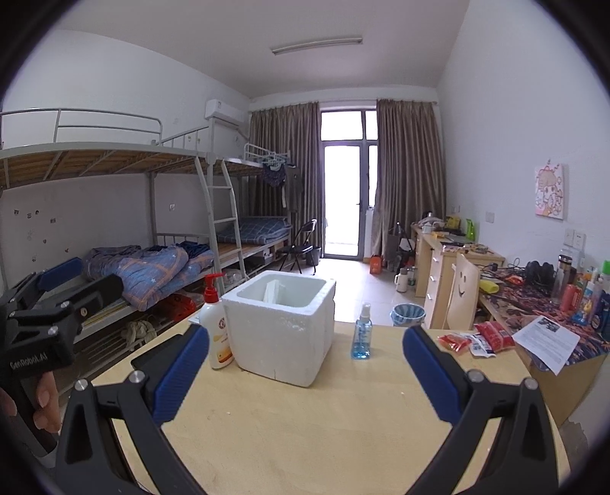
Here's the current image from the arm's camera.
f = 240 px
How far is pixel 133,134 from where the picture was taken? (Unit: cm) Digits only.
178
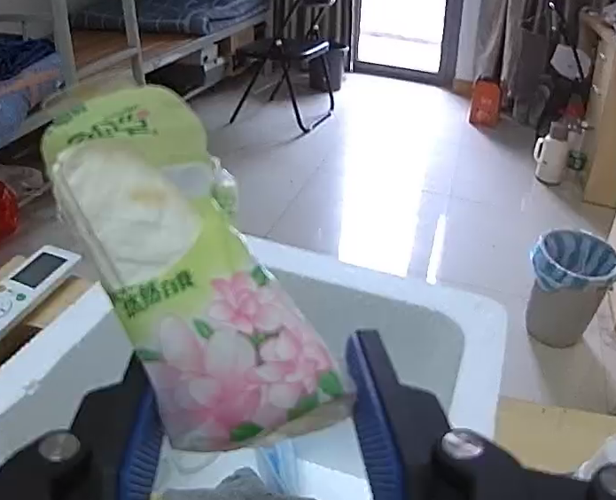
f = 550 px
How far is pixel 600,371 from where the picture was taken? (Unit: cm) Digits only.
139
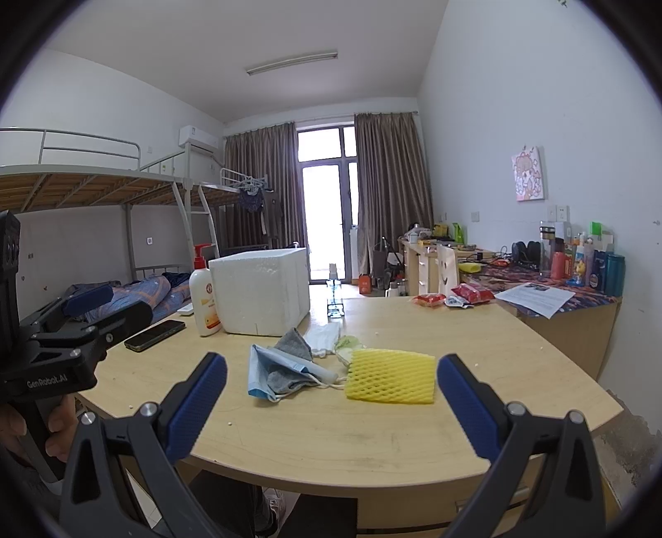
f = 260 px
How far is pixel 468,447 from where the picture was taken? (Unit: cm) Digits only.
18
